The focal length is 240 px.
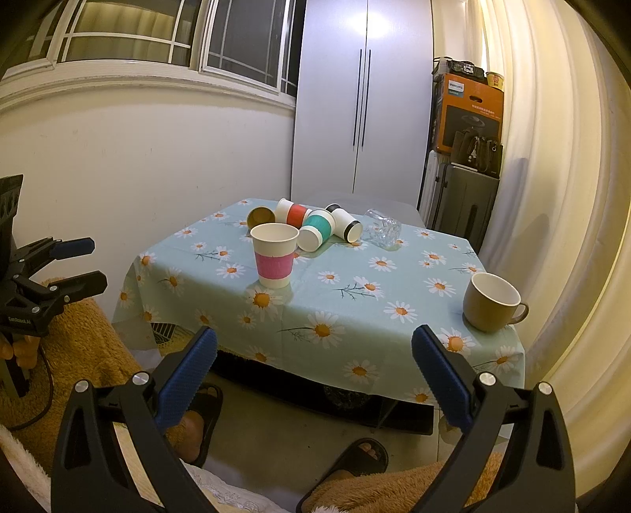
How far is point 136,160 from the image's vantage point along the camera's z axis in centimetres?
61.5

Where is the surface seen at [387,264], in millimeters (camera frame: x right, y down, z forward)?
(159, 5, 494)

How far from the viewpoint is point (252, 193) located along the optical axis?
146.0 centimetres

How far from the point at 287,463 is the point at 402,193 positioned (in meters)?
1.747

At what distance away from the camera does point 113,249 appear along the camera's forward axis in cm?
61.5

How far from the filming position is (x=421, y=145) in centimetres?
145.6

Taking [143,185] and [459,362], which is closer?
[459,362]

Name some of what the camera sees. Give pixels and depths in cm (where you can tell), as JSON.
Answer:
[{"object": "brown mug", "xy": [492, 302], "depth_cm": 27.8}, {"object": "pink-banded paper cup", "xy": [274, 255], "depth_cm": 35.7}, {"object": "clear glass", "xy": [383, 228]}, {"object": "daisy tablecloth", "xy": [355, 300], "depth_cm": 37.9}]

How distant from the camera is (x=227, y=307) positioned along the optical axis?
393mm

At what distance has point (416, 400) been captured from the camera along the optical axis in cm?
34.9

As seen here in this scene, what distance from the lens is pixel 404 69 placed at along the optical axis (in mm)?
1222

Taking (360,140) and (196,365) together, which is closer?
(196,365)

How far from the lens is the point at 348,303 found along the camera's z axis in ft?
1.226

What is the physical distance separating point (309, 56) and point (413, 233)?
167.4cm

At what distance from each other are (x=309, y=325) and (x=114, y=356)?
31.1cm

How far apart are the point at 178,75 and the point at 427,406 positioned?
4.597ft

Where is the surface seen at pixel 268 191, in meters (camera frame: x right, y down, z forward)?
(-0.311, -0.499, 1.644)
